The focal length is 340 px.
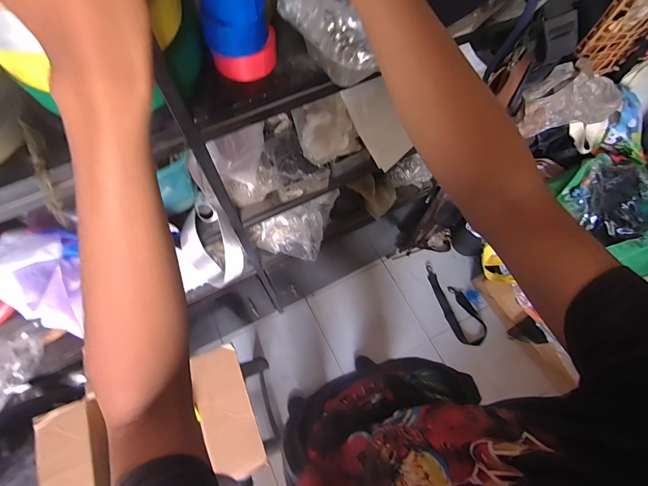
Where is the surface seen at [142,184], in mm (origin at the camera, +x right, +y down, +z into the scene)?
(-102, -33, 194)

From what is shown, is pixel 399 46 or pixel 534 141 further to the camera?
pixel 534 141

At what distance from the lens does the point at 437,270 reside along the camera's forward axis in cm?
157.6

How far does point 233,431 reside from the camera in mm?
722

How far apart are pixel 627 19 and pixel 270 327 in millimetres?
1411

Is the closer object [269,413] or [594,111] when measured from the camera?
[594,111]

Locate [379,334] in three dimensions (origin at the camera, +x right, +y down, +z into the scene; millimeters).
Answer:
(243, 404, 1506)

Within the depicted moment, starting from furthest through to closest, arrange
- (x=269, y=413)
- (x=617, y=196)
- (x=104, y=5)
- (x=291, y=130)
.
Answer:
(x=269, y=413) → (x=617, y=196) → (x=291, y=130) → (x=104, y=5)

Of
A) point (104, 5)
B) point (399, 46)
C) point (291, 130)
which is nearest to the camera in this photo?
point (104, 5)

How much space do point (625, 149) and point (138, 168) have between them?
126.2 cm

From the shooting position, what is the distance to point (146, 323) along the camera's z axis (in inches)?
8.81

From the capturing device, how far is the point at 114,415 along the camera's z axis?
0.236 m

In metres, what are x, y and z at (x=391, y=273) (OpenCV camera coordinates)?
(0.313, 0.140, 1.587)

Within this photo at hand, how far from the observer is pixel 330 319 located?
59.58 inches

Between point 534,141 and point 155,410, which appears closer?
point 155,410

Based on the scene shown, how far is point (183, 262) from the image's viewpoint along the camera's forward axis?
655mm

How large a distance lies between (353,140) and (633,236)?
2.831ft

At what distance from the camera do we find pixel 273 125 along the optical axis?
647 millimetres

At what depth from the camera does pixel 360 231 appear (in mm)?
1580

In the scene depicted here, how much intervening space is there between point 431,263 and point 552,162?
2.228 ft

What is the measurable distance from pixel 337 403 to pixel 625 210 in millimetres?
969

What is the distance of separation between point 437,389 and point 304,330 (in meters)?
1.026

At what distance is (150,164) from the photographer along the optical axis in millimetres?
196
